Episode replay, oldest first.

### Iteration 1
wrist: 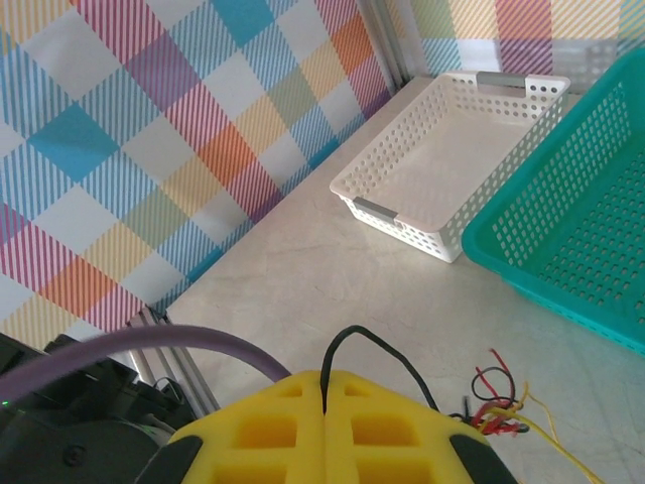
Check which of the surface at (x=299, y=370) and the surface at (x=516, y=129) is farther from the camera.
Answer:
The surface at (x=516, y=129).
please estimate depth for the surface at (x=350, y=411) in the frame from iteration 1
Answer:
7.1 cm.

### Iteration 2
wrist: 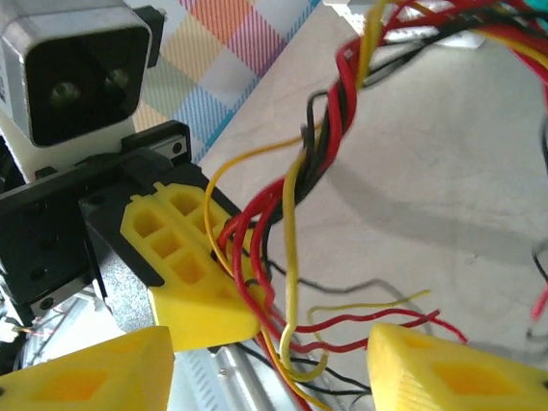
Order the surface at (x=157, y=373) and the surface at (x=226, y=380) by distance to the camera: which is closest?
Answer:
The surface at (x=157, y=373).
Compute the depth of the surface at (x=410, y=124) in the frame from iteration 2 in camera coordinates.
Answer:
41.4 cm.

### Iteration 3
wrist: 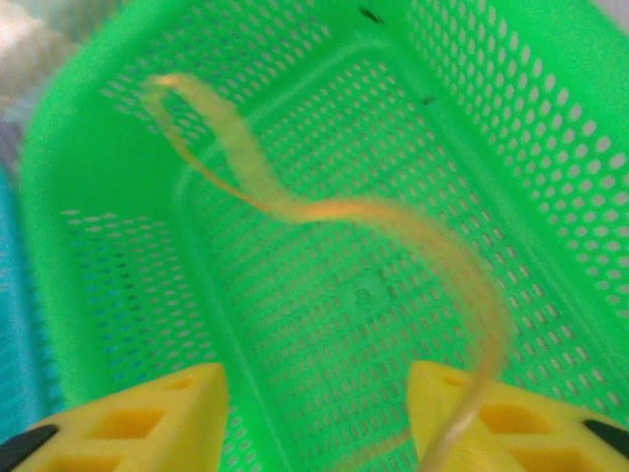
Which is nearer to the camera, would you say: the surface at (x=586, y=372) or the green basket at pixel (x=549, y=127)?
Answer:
The green basket at pixel (x=549, y=127).

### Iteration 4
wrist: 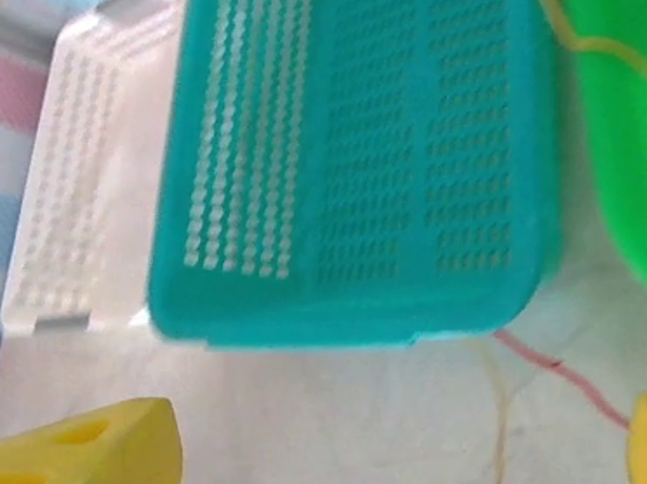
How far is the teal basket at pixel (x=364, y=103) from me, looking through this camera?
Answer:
48.6 cm.
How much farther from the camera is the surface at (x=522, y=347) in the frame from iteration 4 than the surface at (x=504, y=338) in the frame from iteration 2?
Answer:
10.4 cm.
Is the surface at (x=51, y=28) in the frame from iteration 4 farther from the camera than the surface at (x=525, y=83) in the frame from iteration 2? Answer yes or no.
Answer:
Yes.

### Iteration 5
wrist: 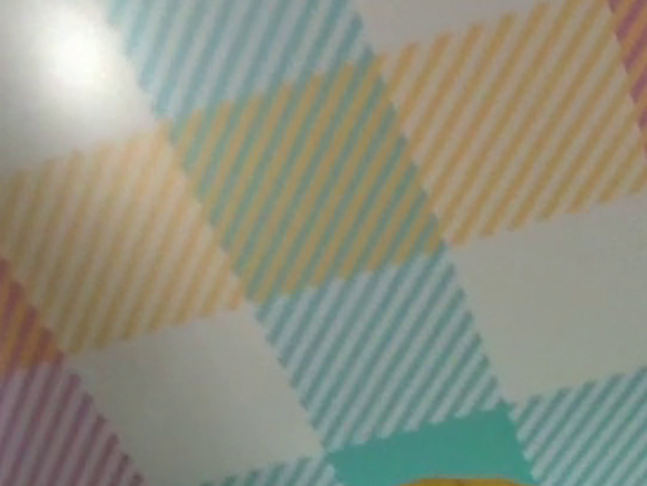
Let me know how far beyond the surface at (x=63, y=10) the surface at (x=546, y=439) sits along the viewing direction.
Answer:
8.4 cm.
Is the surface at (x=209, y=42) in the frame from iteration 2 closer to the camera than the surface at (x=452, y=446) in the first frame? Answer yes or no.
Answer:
No.

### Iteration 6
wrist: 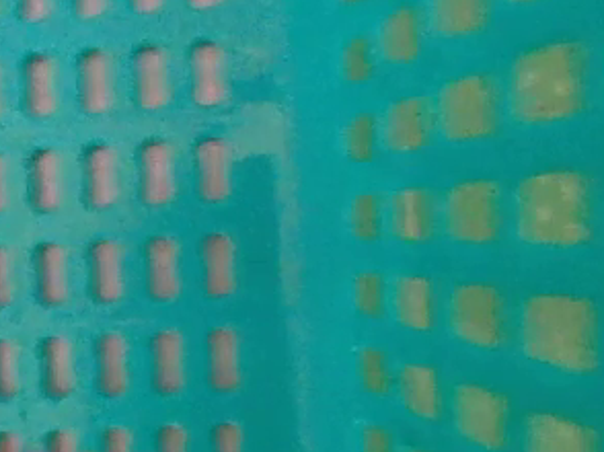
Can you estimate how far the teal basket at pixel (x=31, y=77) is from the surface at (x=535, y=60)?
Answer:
7.8 cm.
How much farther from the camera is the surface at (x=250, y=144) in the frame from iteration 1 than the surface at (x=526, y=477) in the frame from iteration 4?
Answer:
40.0 cm.
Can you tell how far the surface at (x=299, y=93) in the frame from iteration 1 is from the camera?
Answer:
78.1 cm.
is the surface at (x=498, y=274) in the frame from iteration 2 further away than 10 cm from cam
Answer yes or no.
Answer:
Yes.
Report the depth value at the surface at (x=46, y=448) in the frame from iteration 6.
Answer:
12.4 cm.
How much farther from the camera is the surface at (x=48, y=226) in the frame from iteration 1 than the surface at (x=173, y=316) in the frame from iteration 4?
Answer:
19.2 cm.
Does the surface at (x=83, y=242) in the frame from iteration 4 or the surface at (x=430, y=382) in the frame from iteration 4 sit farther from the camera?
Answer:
The surface at (x=83, y=242) in the frame from iteration 4.
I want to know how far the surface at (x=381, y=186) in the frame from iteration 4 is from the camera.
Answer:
46.0 cm.
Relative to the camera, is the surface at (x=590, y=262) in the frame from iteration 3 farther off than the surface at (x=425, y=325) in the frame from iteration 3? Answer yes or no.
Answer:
No.
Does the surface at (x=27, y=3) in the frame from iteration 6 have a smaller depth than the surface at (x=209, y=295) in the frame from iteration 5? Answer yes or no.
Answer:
Yes.
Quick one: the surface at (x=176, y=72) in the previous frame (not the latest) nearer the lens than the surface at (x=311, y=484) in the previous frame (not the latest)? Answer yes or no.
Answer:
Yes.
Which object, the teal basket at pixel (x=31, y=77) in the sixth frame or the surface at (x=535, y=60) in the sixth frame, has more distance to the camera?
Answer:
The teal basket at pixel (x=31, y=77) in the sixth frame.
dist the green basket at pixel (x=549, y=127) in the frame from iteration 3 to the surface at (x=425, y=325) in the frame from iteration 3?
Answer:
11.8 cm.
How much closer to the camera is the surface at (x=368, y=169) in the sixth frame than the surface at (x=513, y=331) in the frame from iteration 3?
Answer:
8.1 cm.
